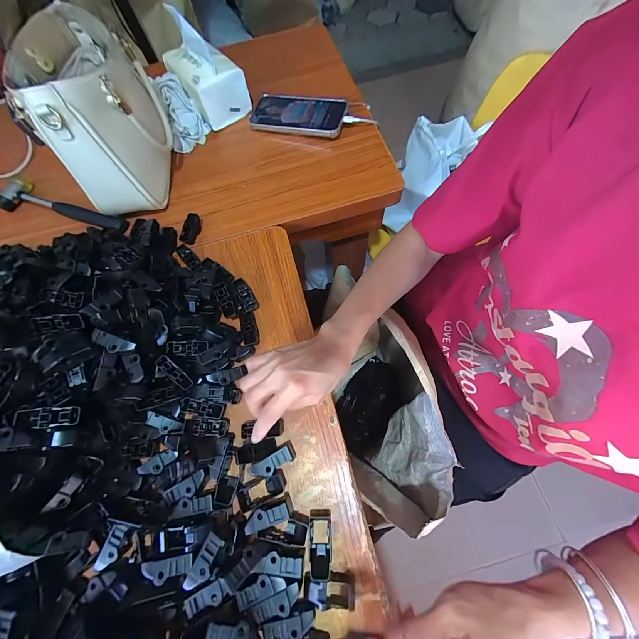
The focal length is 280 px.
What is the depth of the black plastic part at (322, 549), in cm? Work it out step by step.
Edge pixels: (320, 509), (320, 580)
Real size parallel to the image plane ≈ 7.2 cm
Size in pixels = 580 − 509 = 71 px
Depth = focal length × real size ÷ size in pixels = 280 × 7.2 ÷ 71 = 28.4 cm
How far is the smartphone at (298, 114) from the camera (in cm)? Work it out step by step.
Edge pixels: (253, 109), (343, 120)
Real size parallel to the image plane ≈ 16.3 cm
Size in pixels = √((343 − 253)² + (120 − 109)²) = 91 px
Depth = focal length × real size ÷ size in pixels = 280 × 16.3 ÷ 91 = 50.2 cm
